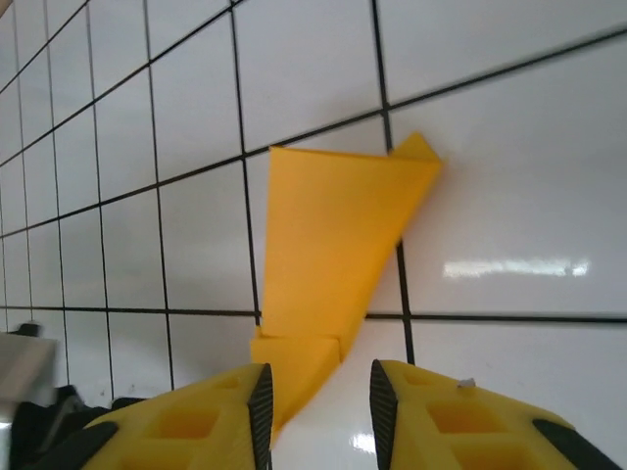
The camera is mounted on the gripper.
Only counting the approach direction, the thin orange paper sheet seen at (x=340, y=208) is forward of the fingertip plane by 10 centimetres.
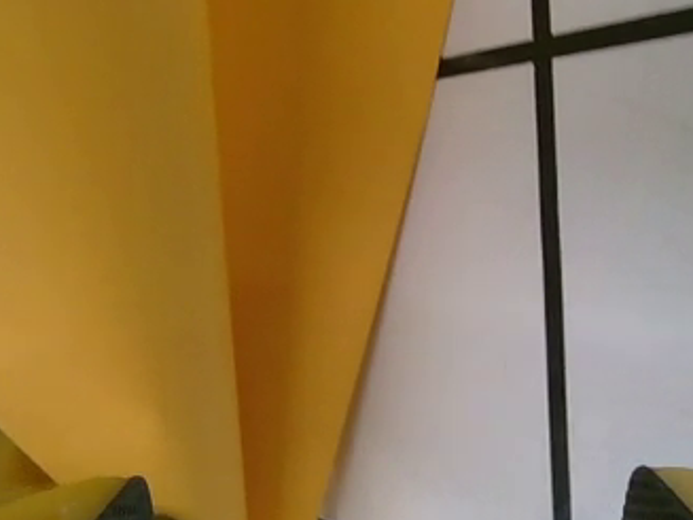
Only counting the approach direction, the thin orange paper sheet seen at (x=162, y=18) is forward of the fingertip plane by 5 centimetres.
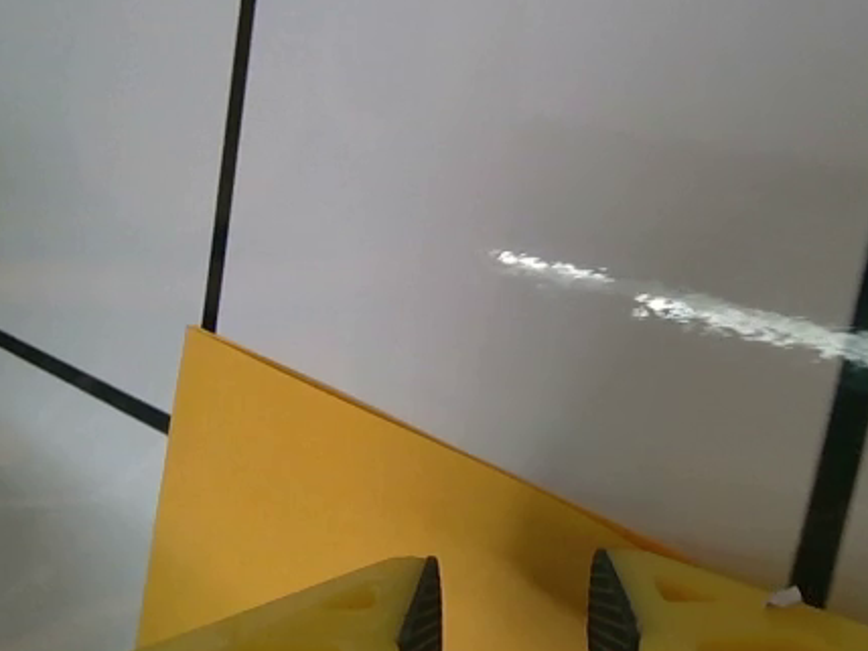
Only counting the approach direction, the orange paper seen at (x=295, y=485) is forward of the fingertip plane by 3 centimetres.
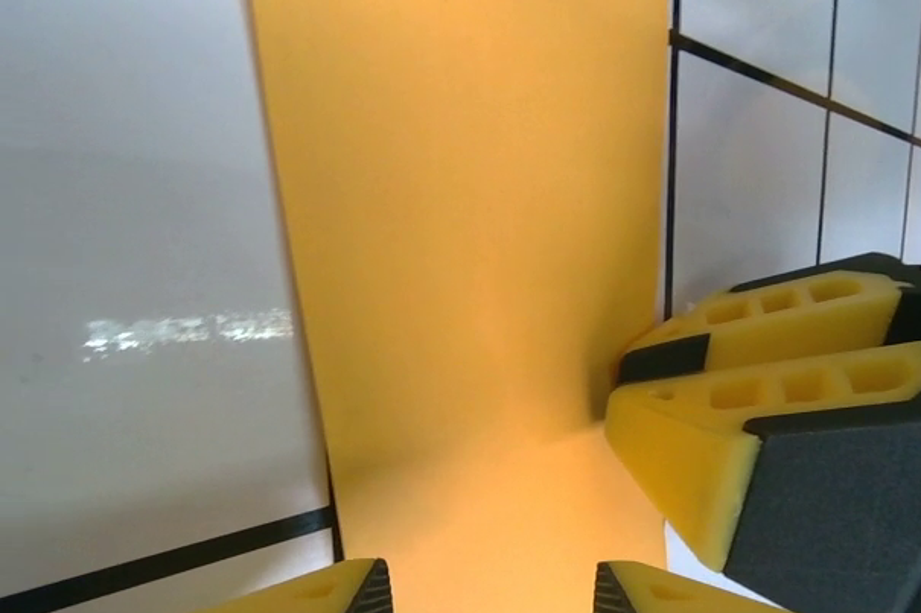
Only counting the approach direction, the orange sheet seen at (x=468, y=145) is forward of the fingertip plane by 5 centimetres.
